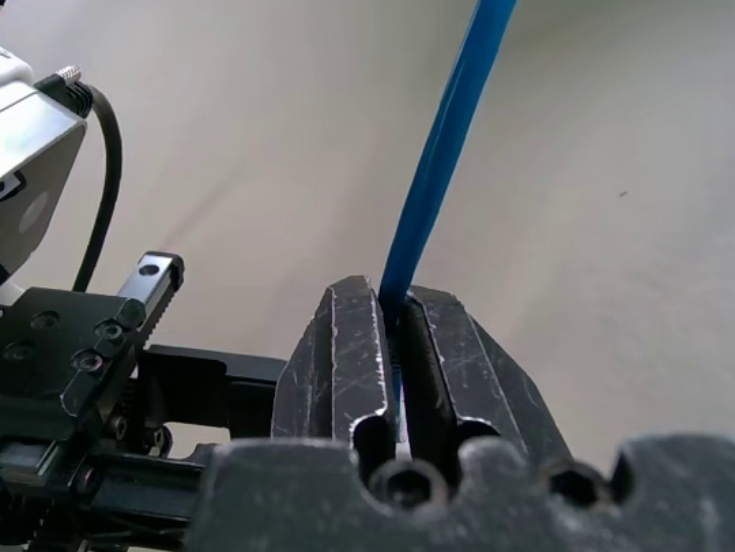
1. Estimate the distance from the camera to the surface at (21, 147). Answer in centimetres. Just the number.
9.3
2. How far is the surface at (10, 210) from me, looking through this camera, in centimetres? Just the number.
10.1
3. What's the distance to the surface at (233, 385) from the camera position, in centimetres? Just the number.
13.7
4. distance the surface at (2, 335) and the surface at (474, 503)
Answer in centimetres. Just the number.
11.0
5. Compute the depth difference, the surface at (441, 315) minus the surface at (474, 503). Answer in centimetres. Just the number.
3.4
